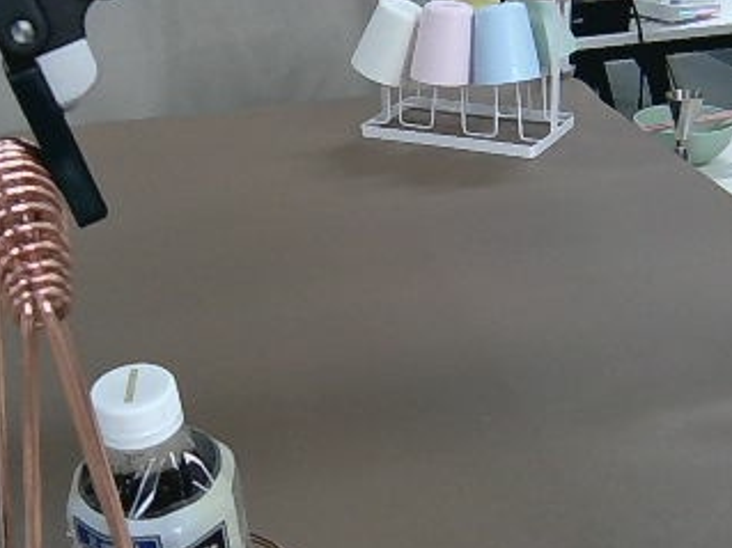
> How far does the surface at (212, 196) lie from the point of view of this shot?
113.7 centimeters.
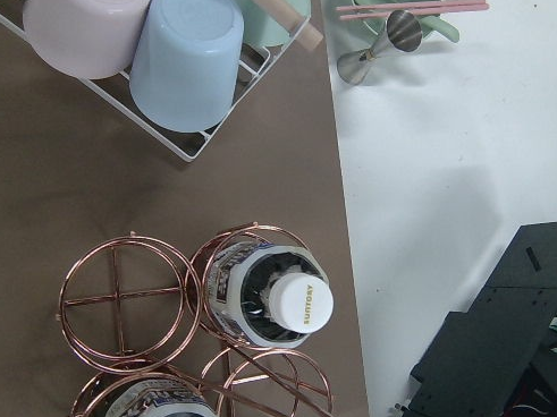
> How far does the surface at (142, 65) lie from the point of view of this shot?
34.6 centimeters.
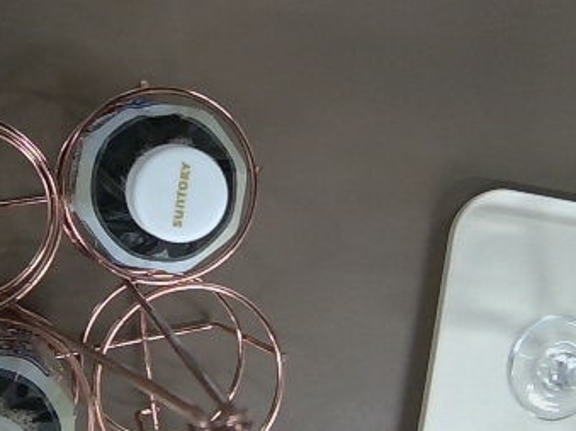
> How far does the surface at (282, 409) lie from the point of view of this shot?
47.2 centimeters.
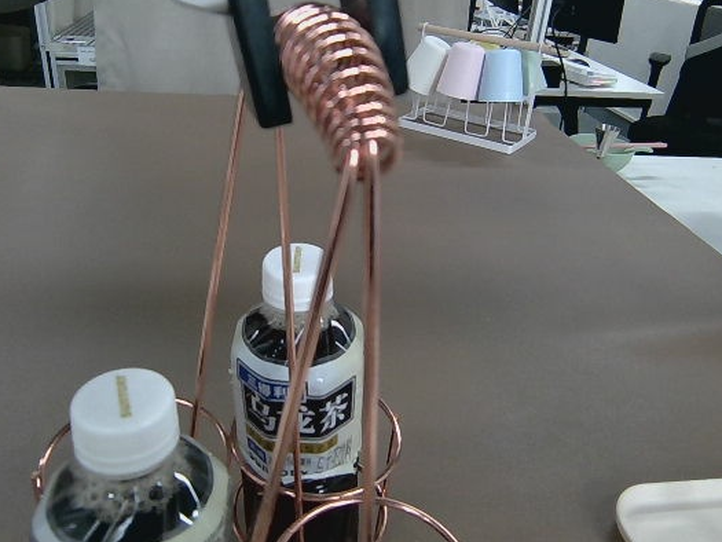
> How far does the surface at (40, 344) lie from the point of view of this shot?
54.5 centimeters.
